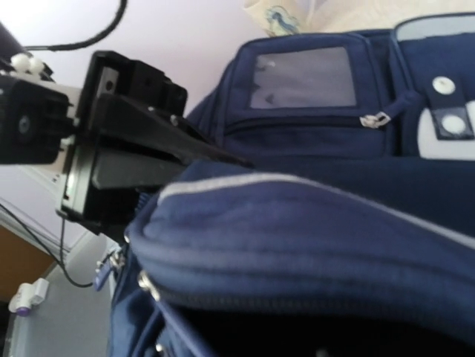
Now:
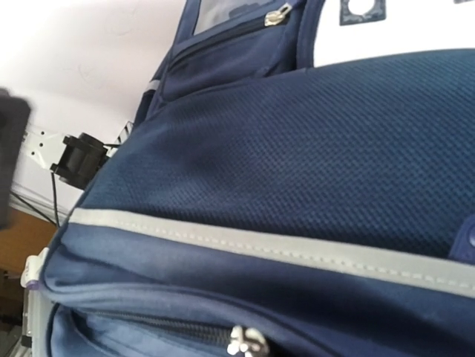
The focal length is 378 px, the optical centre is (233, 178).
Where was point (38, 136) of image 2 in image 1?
[62, 179]
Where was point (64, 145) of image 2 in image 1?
[84, 190]
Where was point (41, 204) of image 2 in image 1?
[44, 236]
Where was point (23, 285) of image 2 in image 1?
[11, 309]
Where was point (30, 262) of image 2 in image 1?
[24, 289]
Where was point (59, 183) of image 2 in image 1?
[64, 219]
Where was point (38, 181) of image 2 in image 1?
[45, 214]
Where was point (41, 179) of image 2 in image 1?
[49, 213]
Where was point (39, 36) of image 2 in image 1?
[73, 82]
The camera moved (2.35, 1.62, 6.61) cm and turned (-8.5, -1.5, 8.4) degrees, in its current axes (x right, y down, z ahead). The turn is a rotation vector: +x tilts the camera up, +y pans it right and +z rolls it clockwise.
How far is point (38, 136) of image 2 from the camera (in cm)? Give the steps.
In image 1: (62, 179)
Lens distortion: too large to triangulate
Depth ≈ 53.1 cm
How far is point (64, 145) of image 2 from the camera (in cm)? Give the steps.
In image 1: (84, 190)
Lens distortion: too large to triangulate
Depth ≈ 55.8 cm
